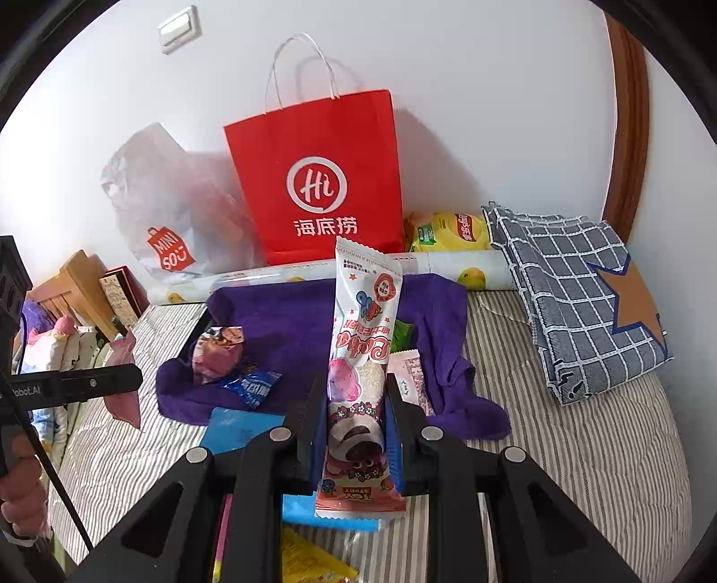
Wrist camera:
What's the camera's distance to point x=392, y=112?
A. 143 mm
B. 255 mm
B

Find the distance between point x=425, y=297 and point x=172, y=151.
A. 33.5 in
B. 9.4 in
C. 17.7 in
C

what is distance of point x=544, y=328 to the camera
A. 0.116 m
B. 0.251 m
B

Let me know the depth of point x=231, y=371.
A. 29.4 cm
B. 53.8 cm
A

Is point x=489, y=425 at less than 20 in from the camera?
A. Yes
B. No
A

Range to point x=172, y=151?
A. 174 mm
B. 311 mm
B

